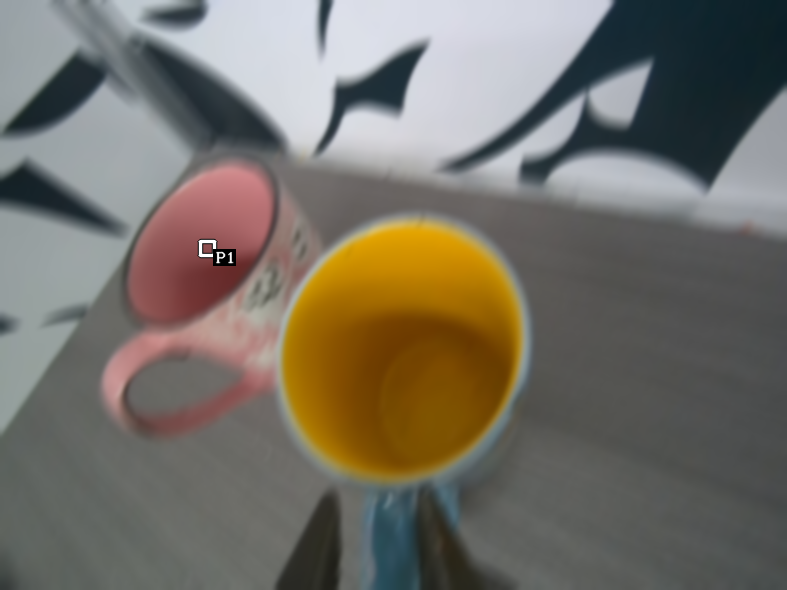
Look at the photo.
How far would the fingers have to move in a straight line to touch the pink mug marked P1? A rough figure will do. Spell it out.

one hundred sixty-seven millimetres

